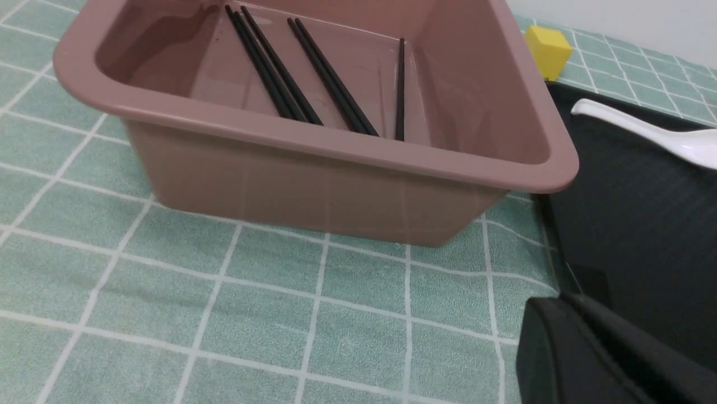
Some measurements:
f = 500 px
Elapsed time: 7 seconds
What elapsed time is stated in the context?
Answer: 7 seconds
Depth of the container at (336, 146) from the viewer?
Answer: 20.0 centimeters
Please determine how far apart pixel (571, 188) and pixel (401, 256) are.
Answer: 13.2 centimeters
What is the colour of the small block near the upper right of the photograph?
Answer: Yellow
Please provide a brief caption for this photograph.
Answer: Objects on a checked tablecloth
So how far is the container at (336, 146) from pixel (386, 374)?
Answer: 10.9 centimeters
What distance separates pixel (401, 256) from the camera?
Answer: 28.6 centimeters
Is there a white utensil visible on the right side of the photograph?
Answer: Yes
